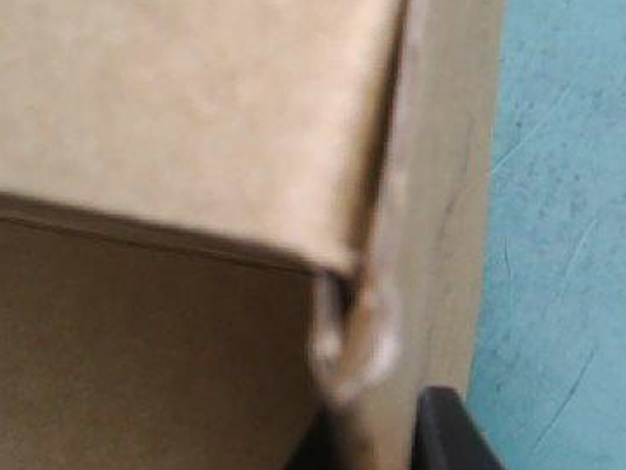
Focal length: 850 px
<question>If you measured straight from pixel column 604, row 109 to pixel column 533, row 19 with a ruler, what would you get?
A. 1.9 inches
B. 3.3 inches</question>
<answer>A</answer>
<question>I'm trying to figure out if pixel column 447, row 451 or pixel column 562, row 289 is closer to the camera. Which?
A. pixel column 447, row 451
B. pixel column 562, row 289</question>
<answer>A</answer>
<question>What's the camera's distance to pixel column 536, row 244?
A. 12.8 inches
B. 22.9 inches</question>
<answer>A</answer>
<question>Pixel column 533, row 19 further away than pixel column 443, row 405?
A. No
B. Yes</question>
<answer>B</answer>
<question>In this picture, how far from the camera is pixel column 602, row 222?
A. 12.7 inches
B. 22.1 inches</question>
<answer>A</answer>
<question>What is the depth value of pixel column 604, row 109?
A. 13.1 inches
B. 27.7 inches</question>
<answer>A</answer>
